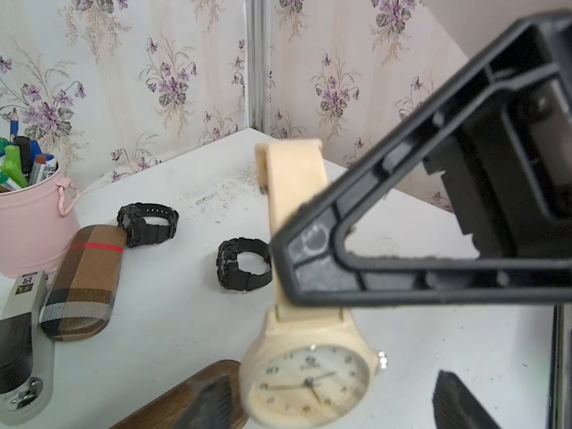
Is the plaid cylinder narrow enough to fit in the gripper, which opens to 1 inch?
no
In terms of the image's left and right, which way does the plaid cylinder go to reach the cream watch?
right
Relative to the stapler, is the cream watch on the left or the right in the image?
right
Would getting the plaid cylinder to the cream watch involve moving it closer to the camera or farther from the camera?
closer
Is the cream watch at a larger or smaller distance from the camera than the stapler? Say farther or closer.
closer
